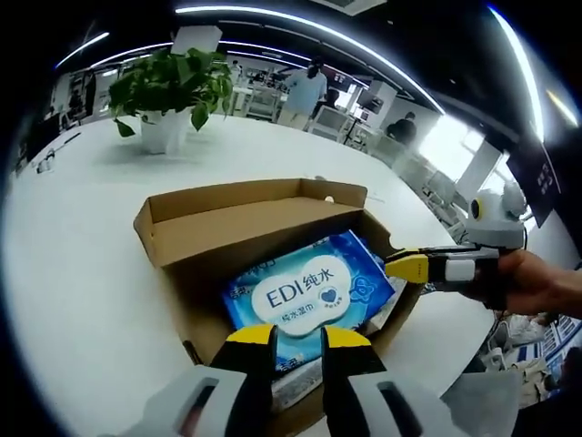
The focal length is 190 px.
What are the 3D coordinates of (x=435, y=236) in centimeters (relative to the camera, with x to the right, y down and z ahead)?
(52.2, -0.3, 60.7)

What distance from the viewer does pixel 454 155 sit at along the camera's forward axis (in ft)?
10.05

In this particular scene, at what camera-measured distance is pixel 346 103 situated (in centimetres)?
374.8

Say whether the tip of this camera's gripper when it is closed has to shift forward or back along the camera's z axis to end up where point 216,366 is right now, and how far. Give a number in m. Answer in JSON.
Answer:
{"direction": "back", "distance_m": 0.069}

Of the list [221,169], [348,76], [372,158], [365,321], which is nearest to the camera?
[365,321]

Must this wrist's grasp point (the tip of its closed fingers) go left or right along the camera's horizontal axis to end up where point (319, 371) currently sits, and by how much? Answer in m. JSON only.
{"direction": "right", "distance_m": 0.022}

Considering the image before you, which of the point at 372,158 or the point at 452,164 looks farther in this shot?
the point at 452,164

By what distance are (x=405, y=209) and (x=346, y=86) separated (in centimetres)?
290.6

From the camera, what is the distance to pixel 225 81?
34.8 centimetres

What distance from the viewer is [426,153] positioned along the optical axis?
12.089 feet

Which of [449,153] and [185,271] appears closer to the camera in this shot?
[185,271]

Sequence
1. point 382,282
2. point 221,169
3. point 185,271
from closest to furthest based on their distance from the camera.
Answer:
1. point 185,271
2. point 382,282
3. point 221,169

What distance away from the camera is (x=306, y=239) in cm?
24.2

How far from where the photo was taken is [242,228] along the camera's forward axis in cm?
19.7

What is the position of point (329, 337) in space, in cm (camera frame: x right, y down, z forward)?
(1.6, 5.2, 9.0)

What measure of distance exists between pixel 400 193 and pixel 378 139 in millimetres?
1881

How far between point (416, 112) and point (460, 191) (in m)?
2.51

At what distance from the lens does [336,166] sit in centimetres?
68.0

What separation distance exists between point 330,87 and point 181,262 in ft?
10.71

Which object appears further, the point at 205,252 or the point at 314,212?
the point at 314,212

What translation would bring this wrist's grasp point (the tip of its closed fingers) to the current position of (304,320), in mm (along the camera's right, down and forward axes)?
(7, 31, 49)

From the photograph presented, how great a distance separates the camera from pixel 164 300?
0.17 m

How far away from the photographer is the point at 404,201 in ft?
2.35

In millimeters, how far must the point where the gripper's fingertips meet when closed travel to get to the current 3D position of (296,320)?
57

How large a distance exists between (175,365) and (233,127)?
795 mm

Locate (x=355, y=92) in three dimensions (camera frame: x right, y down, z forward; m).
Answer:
(1.431, -3.736, 3.768)

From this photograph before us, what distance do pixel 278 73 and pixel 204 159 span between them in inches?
213.76
